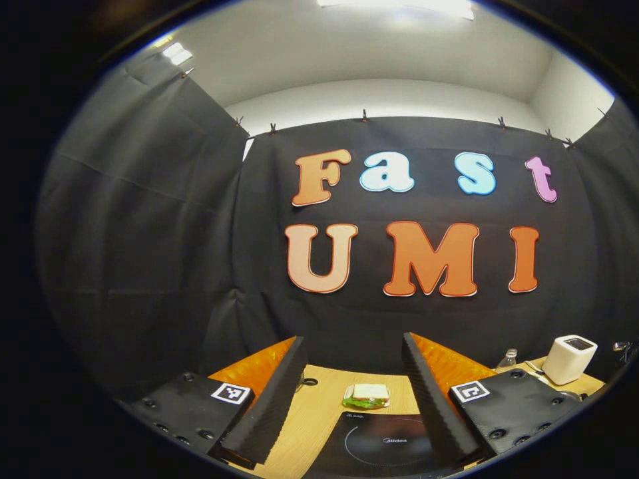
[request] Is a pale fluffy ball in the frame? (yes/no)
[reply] No
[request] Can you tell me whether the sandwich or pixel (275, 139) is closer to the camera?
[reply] The sandwich
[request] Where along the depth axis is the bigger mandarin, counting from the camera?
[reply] No bigger mandarin in this image
